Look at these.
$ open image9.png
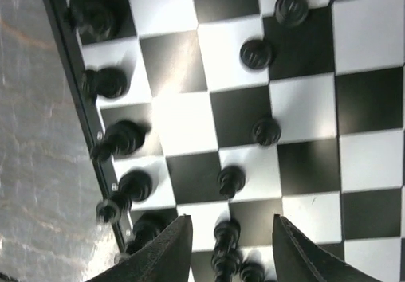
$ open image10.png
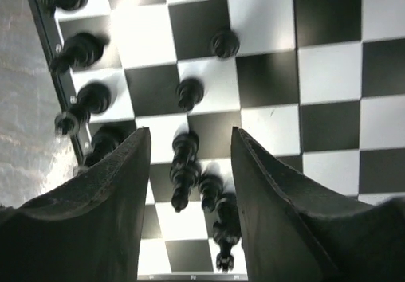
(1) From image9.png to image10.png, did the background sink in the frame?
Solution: no
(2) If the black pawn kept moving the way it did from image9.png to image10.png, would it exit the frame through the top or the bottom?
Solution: the top
